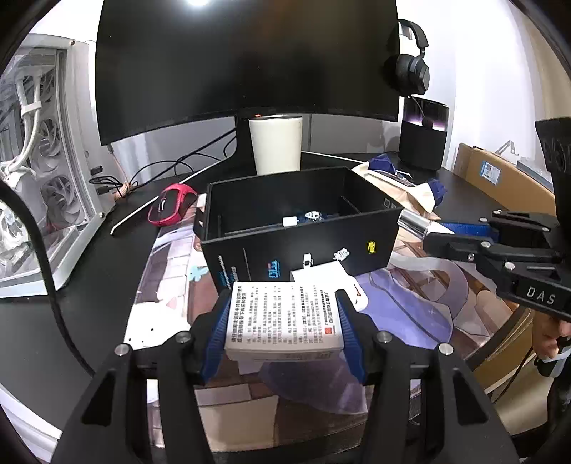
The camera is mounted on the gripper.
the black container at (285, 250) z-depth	17cm
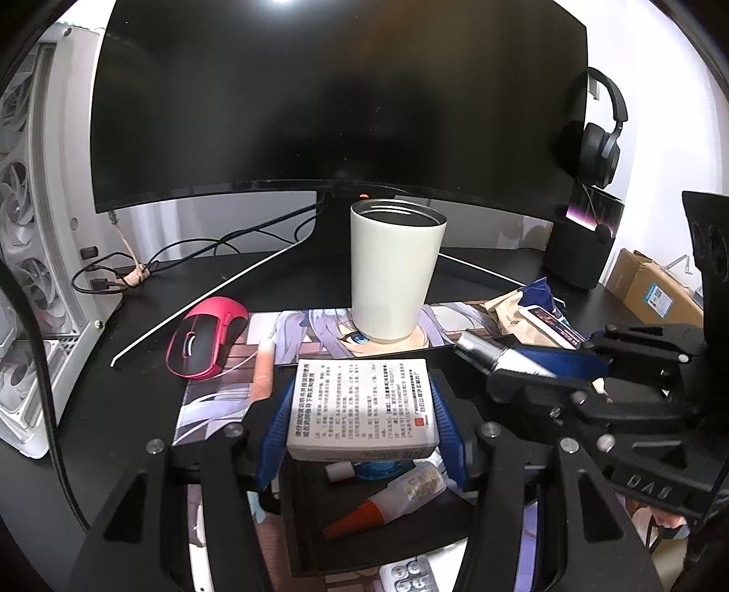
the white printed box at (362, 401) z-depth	10cm
